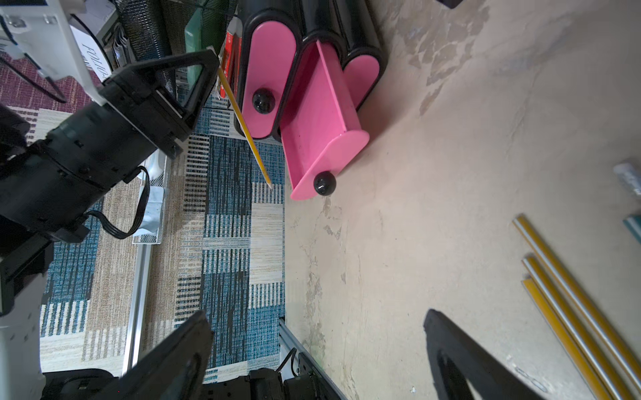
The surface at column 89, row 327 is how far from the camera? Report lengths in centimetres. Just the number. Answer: 57.7
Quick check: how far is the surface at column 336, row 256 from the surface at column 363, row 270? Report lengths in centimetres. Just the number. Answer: 8.6
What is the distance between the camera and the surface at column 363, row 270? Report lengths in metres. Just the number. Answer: 0.343
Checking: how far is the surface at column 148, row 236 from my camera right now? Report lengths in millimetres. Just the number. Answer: 560
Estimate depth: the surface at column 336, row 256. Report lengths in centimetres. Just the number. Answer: 42.1
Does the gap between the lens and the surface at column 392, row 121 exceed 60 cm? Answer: no
